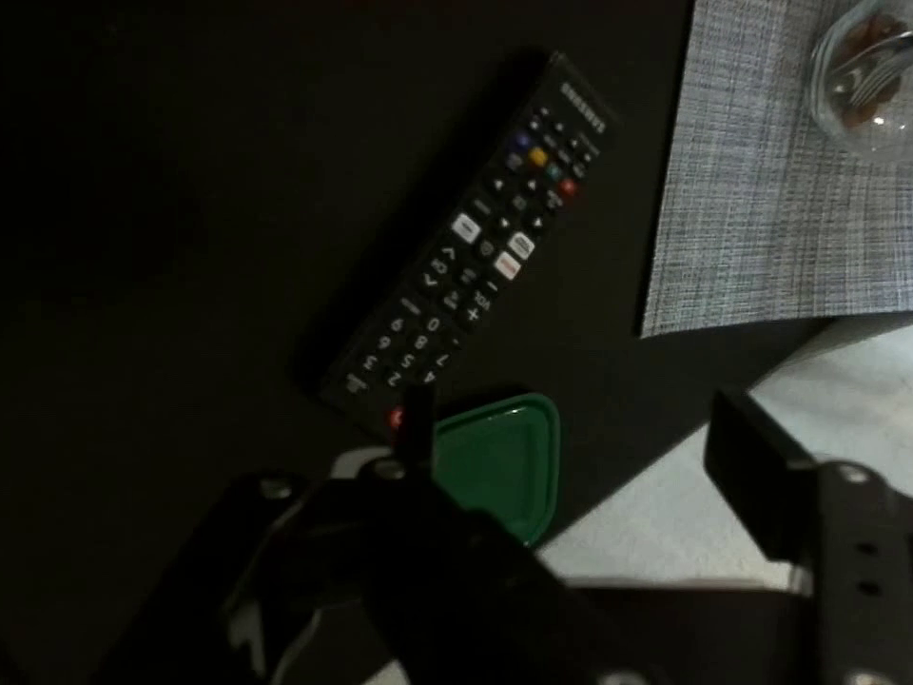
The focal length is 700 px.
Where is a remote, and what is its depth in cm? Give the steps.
Position in the image: (438, 305)
Opposite edges: (356, 422), (592, 91)
Size in pixels = √((592 - 356)² + (422 - 91)²) = 407 px
Physical size ≈ 16.9 cm
Depth = focal length · physical size / size in pixels = 700 · 16.9 / 407 = 29.1 cm
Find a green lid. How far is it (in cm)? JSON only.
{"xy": [497, 440], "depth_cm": 32.9}
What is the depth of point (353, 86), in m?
0.243
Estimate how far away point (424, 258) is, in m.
0.271
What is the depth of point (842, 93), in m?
0.373
